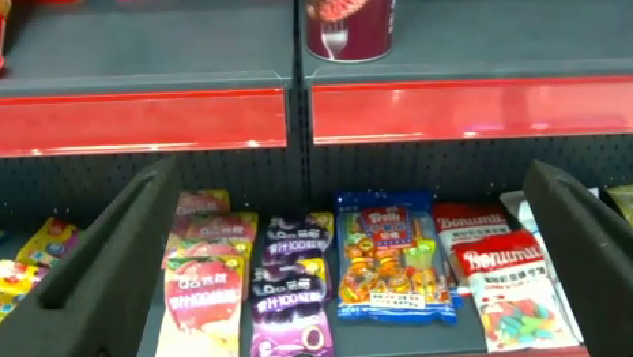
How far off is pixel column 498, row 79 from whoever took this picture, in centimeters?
28.7 cm.
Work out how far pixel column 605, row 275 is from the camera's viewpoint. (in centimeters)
9.1 cm.
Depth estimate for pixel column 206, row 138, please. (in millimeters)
299 mm.
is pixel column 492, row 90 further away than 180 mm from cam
Yes.
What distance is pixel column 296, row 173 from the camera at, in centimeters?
73.3 cm.
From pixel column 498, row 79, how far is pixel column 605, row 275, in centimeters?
22.1 cm.
